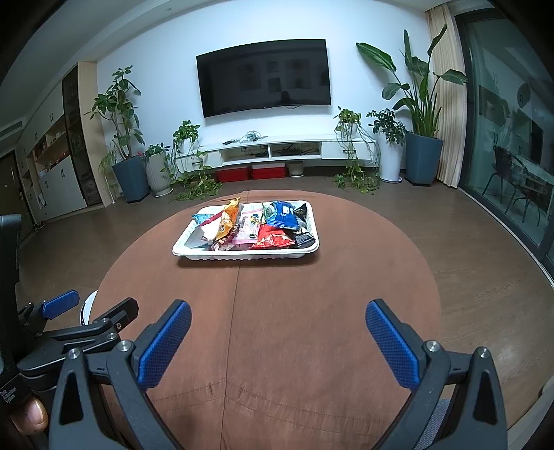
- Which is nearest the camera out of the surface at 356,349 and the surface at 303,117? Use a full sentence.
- Looking at the surface at 356,349 and the surface at 303,117, what sits nearer the lens is the surface at 356,349.
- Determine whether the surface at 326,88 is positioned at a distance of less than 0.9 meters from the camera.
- no
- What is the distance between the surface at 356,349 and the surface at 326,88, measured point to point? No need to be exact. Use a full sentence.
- Measured in 3D, the distance from the surface at 356,349 to the surface at 326,88 is 2.3 meters.
